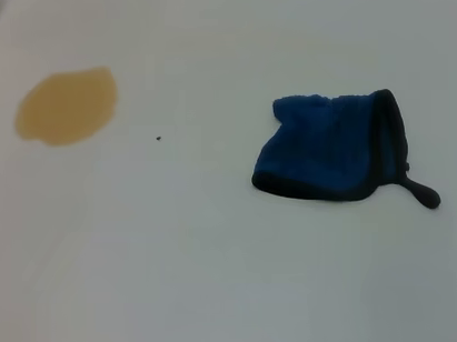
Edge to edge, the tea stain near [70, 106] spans 8.7 cm.
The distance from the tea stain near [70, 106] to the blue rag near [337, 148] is 24.4 cm.
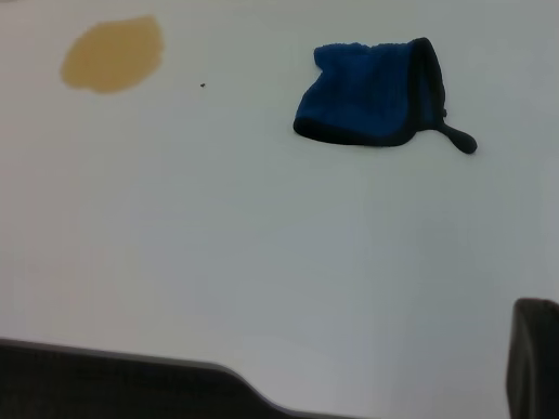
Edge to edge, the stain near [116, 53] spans 9.0 cm.
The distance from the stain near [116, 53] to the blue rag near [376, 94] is 24.4 cm.
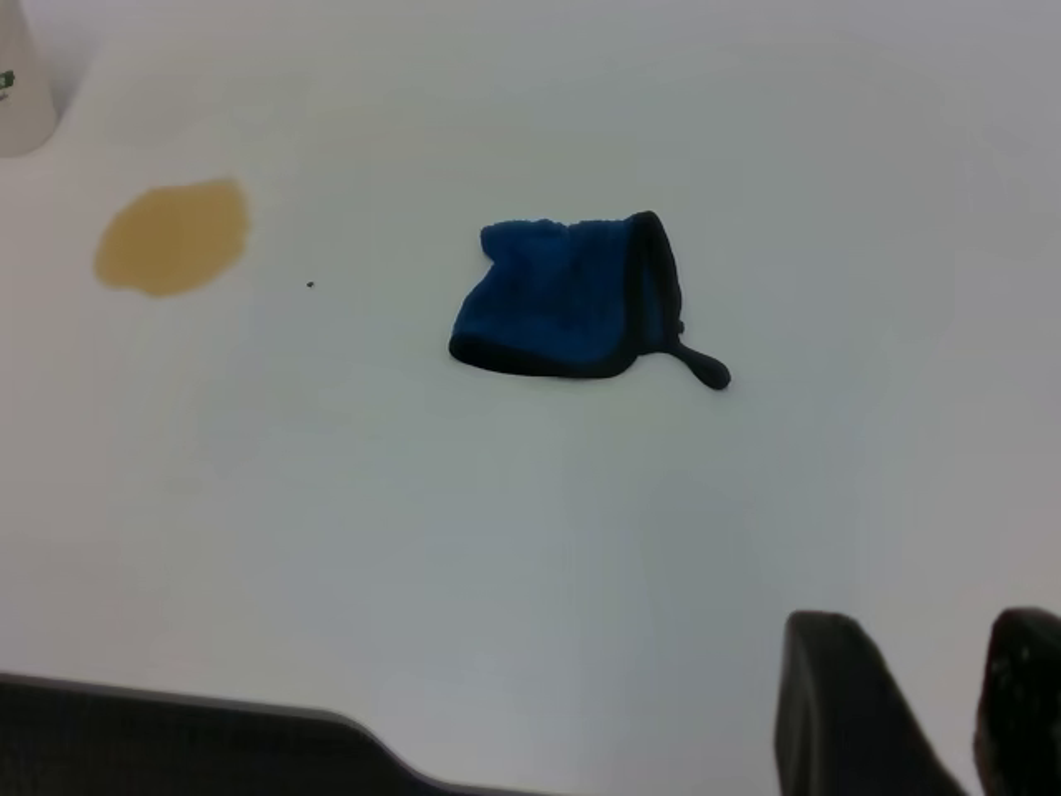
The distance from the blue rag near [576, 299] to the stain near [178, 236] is 24.4 cm.
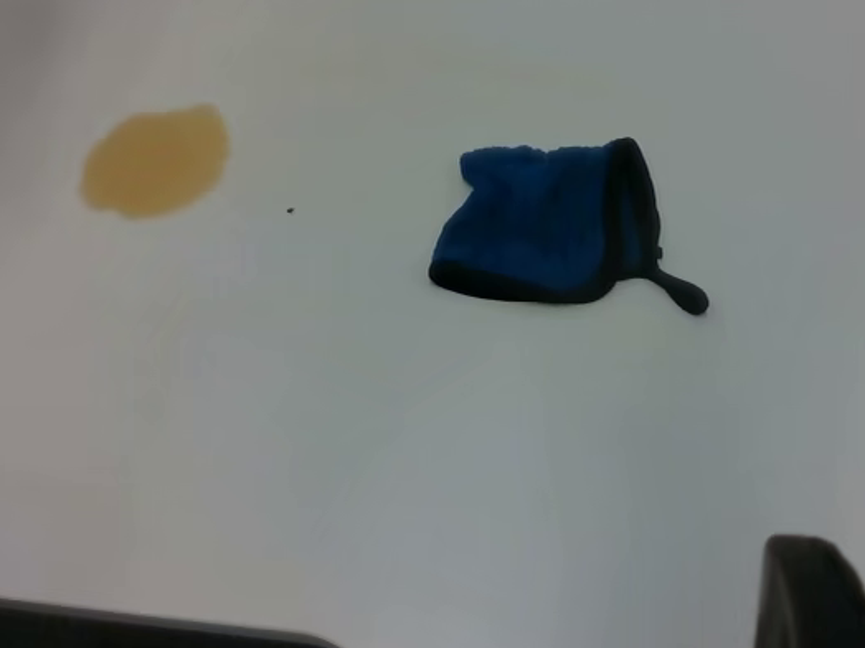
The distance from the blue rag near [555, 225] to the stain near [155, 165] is 24.6 cm.
